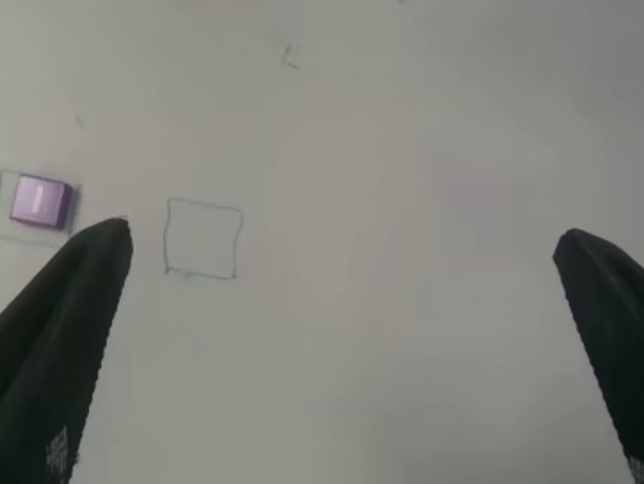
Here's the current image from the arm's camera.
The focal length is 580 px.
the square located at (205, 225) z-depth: 38.6 cm
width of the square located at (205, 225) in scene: 4.8 cm
